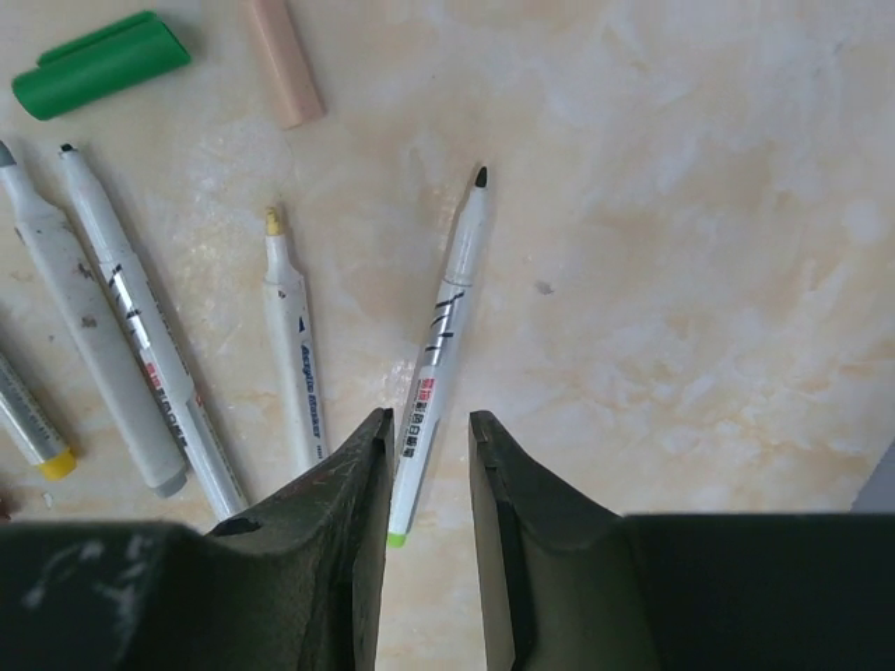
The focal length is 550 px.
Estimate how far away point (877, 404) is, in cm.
22.0
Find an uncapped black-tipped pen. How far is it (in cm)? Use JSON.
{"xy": [450, 287], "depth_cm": 16.8}
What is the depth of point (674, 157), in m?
0.17
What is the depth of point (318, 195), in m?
0.16
